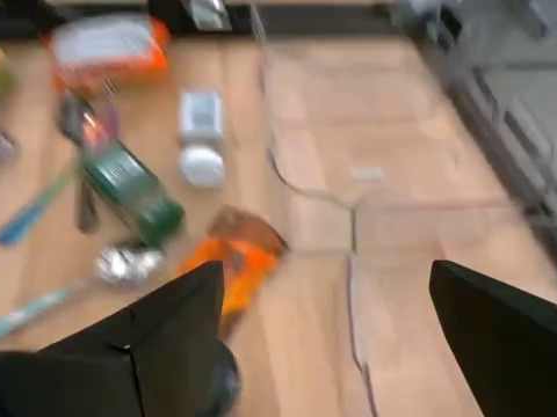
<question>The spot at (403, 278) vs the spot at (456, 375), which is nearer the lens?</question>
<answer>the spot at (456, 375)</answer>
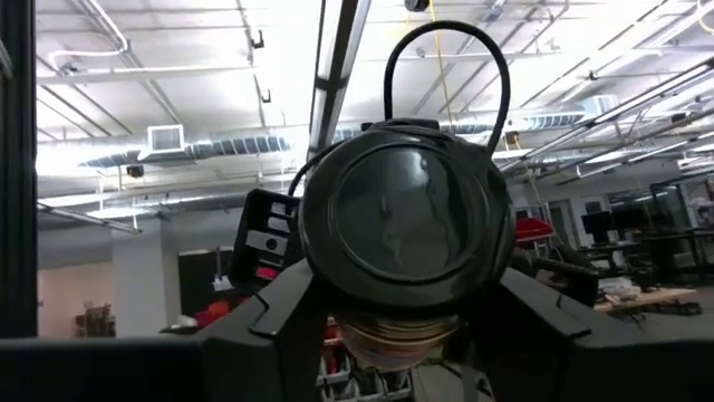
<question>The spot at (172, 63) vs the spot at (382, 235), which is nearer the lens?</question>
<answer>the spot at (382, 235)</answer>
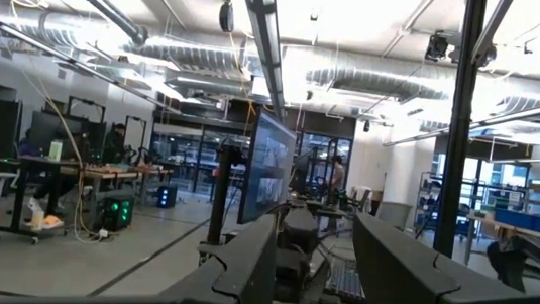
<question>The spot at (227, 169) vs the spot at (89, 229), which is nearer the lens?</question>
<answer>the spot at (227, 169)</answer>
